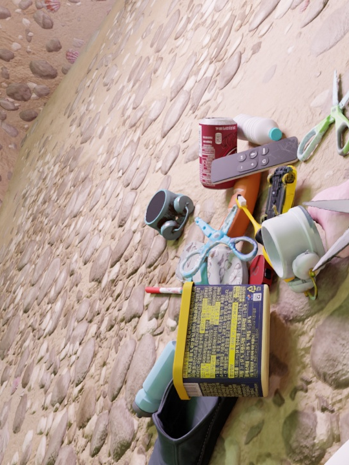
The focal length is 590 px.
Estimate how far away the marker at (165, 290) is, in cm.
104.0
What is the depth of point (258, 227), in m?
0.799
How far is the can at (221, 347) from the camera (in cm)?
72.1
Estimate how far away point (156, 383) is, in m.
0.873
